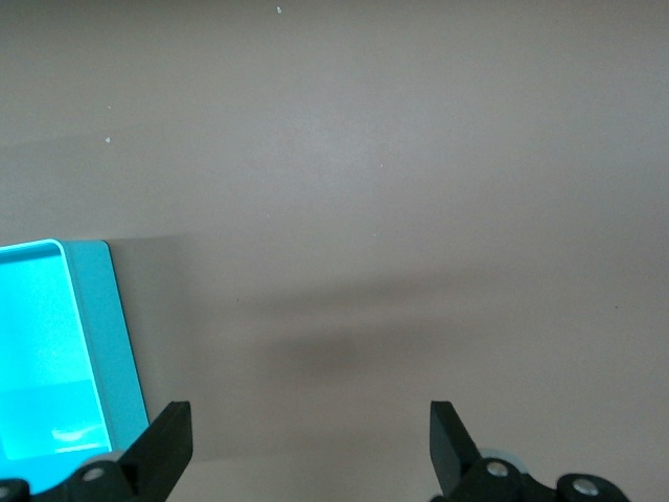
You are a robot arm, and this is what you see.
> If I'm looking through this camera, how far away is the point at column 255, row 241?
0.552 m, roughly.
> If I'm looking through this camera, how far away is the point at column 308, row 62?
0.519 m, roughly.
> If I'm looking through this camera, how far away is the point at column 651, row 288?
0.546 m, roughly.
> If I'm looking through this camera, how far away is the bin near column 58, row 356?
0.585 m, roughly.
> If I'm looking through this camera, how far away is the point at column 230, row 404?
0.586 m, roughly.
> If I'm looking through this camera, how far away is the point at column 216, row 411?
0.588 m, roughly.
